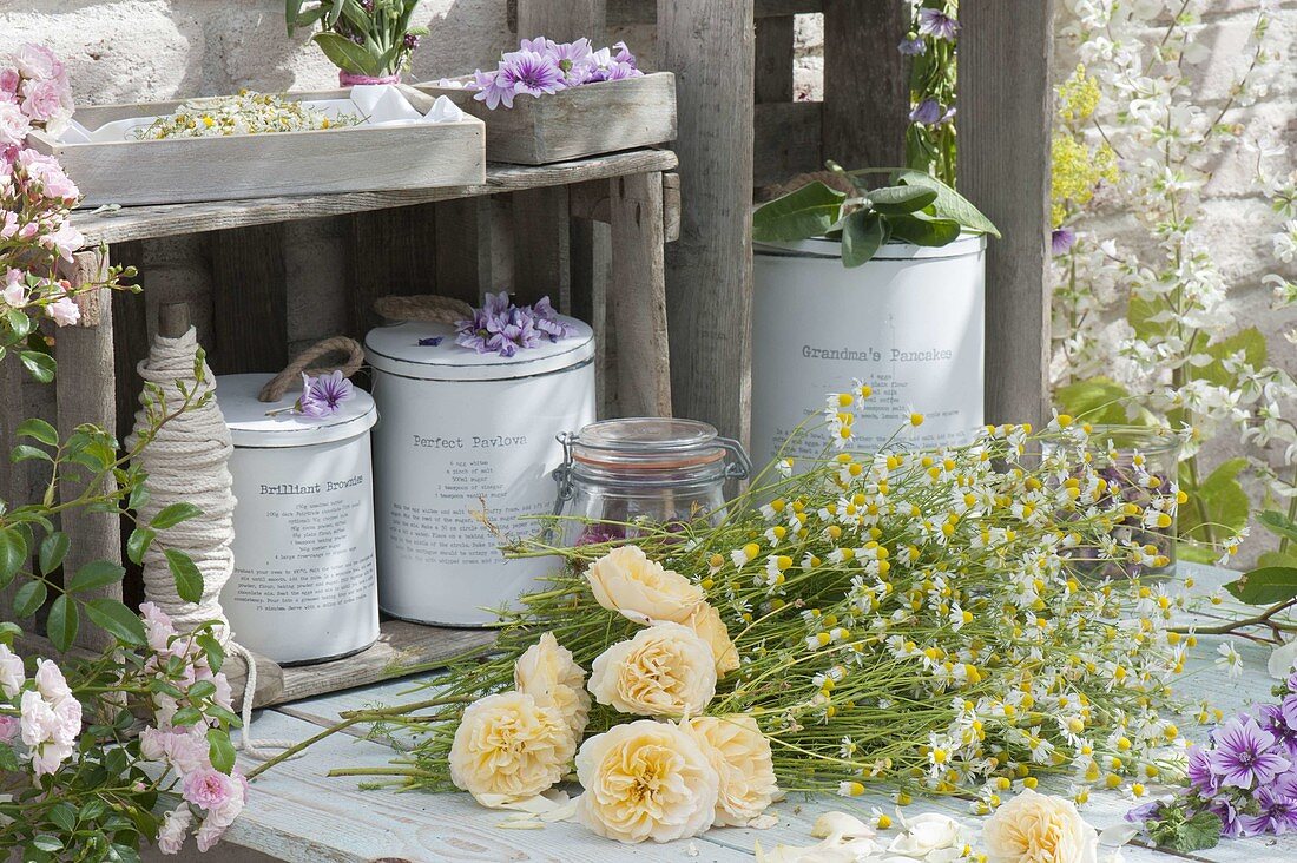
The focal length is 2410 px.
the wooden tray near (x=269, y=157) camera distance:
146.2 centimetres
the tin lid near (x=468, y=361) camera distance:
161.2 centimetres
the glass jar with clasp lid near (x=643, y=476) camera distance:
158.2 centimetres
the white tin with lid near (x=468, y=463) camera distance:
162.5 centimetres
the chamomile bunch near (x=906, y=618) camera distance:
145.3 centimetres
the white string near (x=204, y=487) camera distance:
148.4 centimetres
